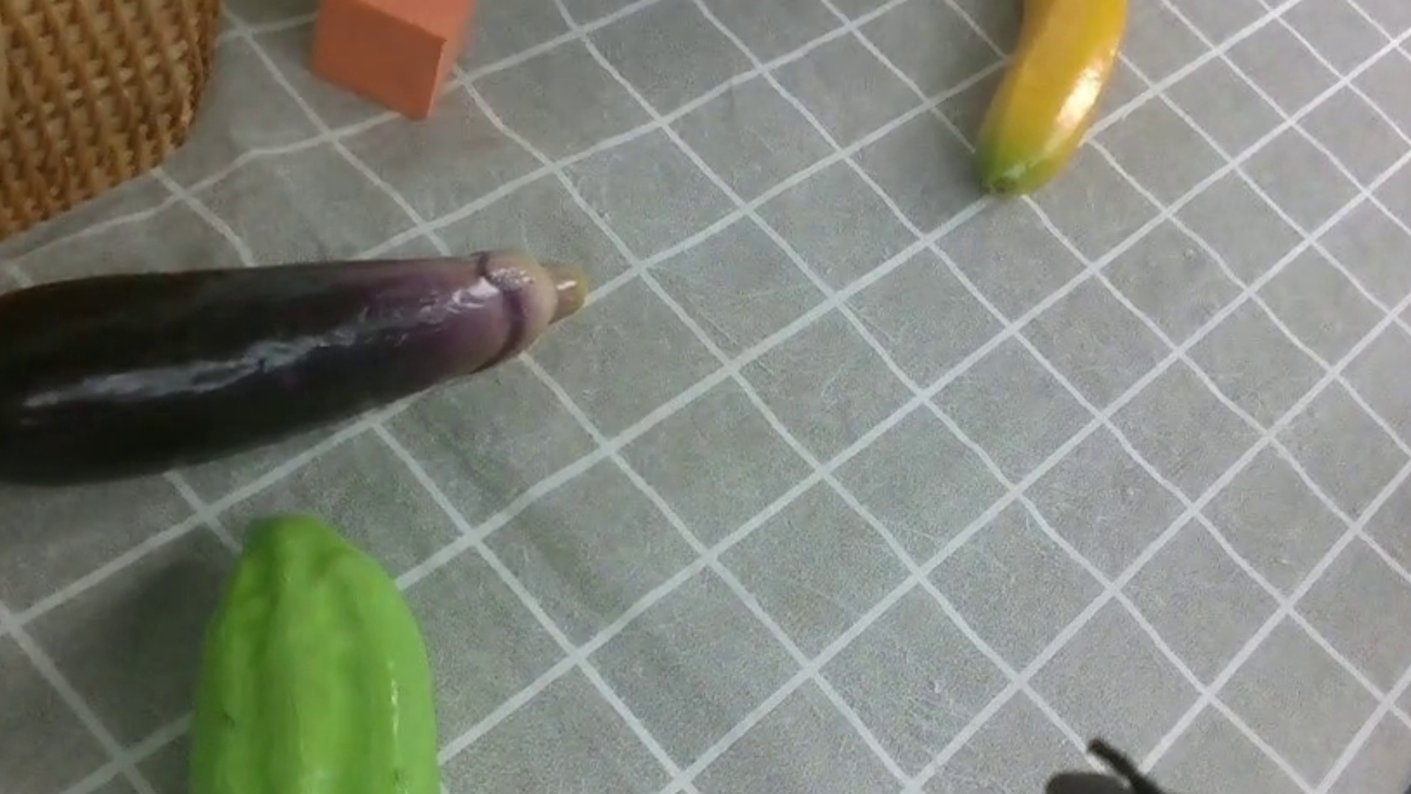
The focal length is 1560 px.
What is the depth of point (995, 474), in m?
0.458
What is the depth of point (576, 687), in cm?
37.4
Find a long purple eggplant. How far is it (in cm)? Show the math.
Pixel: (134, 373)
Endpoints: (239, 270), (264, 443)
Size in pixels = sqrt((264 - 239)^2 + (443 - 270)^2) = 175 px
Actual size ≈ 3.9 cm
Distance = focal length * actual size / size in pixels = 1560 * 3.9 / 175 = 34.8 cm
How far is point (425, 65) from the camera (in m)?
0.419
